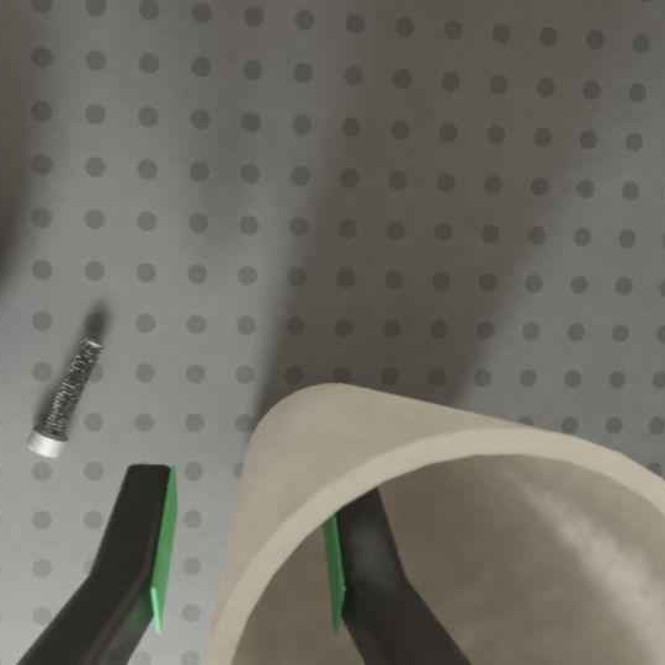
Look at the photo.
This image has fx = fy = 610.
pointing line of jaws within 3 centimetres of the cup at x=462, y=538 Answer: No
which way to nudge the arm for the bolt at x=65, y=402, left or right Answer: Left
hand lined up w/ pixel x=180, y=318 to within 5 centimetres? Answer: Yes
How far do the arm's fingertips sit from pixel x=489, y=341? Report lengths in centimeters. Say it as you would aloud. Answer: Nine centimetres
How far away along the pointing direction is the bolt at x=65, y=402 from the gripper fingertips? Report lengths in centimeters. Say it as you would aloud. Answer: Three centimetres
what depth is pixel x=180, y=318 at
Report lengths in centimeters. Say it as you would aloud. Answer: Sixteen centimetres
